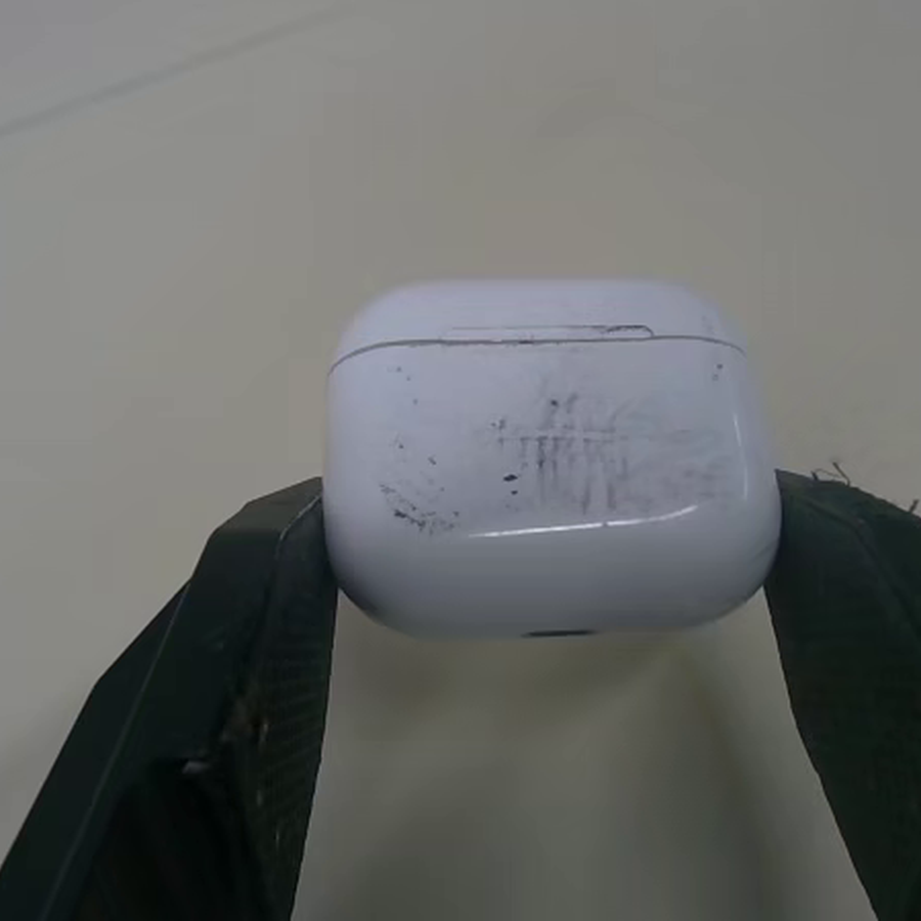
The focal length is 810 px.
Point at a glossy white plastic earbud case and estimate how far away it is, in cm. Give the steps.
Location: (551, 455)
Opposite edges: (328, 458), (770, 458)
Apparent span = 770 − 328 = 442 px
Physical span ≈ 4.7 cm
Distance = focal length × physical span ÷ apparent span = 810 × 4.7 ÷ 442 = 8.6 cm
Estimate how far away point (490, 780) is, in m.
0.09
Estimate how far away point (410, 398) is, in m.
0.09
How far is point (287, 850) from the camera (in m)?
0.07
